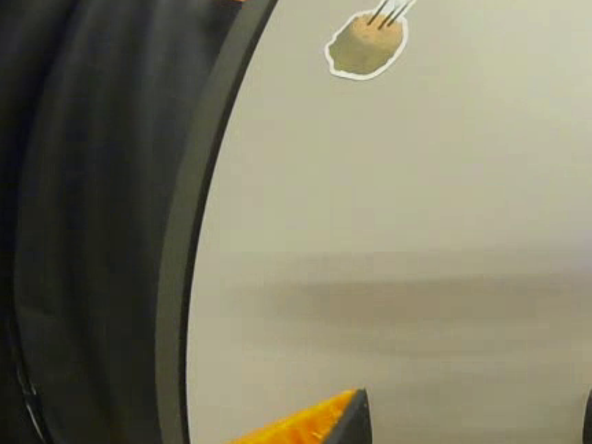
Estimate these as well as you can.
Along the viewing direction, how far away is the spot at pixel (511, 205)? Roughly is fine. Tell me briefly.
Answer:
The spot at pixel (511, 205) sits 5 inches from the camera.
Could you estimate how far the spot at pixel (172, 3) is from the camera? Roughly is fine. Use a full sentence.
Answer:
The camera sees the spot at pixel (172, 3) at a depth of 21 inches.
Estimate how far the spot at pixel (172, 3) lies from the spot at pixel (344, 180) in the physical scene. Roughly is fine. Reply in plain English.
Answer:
Straight-line distance, the spot at pixel (344, 180) to the spot at pixel (172, 3): 21 inches.
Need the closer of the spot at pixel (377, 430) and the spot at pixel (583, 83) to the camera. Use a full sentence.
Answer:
Out of the spot at pixel (377, 430) and the spot at pixel (583, 83), closest to the camera is the spot at pixel (583, 83).
